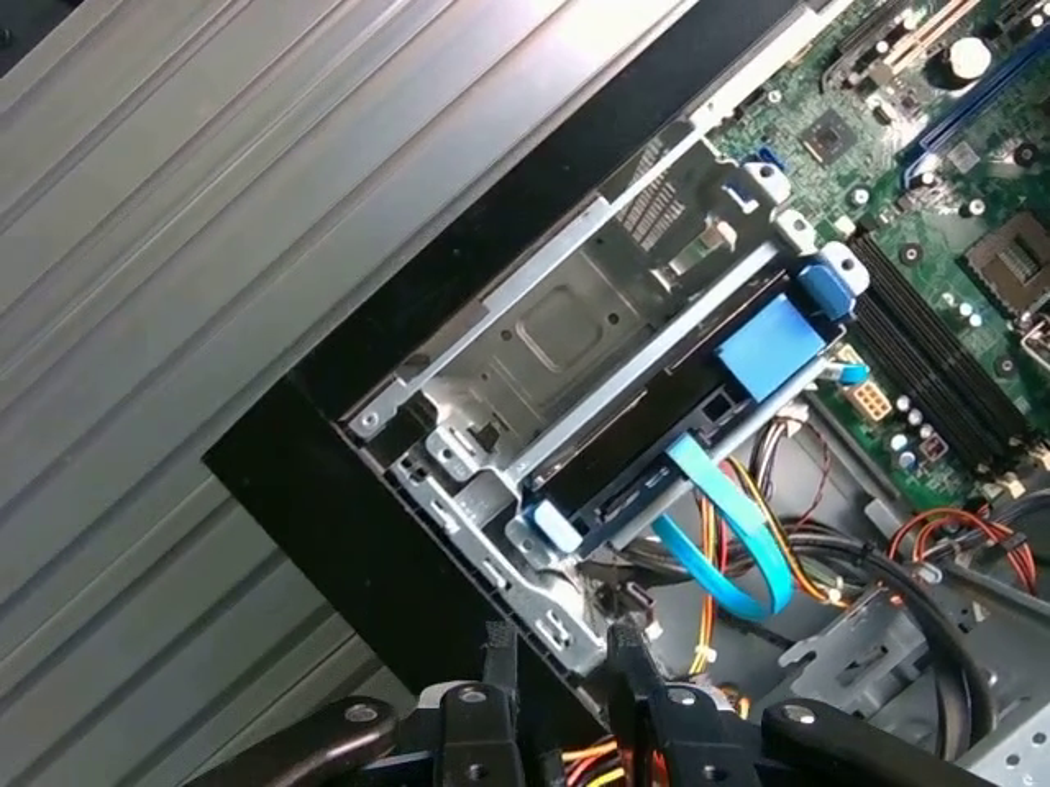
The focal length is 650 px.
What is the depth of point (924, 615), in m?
0.27
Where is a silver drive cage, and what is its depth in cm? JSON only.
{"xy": [575, 328], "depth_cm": 34.5}
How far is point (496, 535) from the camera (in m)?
0.20
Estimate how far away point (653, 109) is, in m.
0.17
